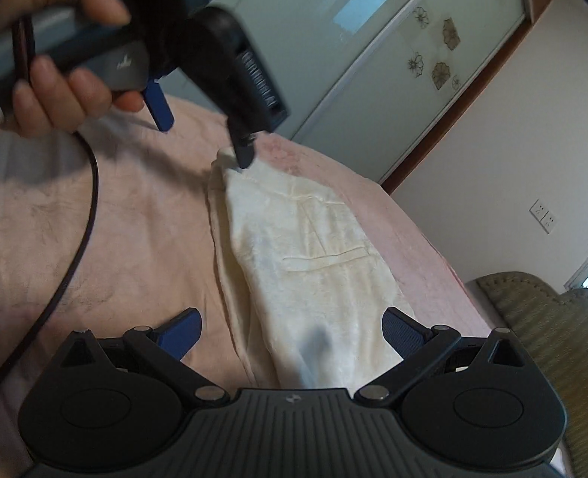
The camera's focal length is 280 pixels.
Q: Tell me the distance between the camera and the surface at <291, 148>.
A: ~47.8 cm
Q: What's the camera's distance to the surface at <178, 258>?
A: ~17.3 cm
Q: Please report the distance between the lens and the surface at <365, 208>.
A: ~53.2 cm
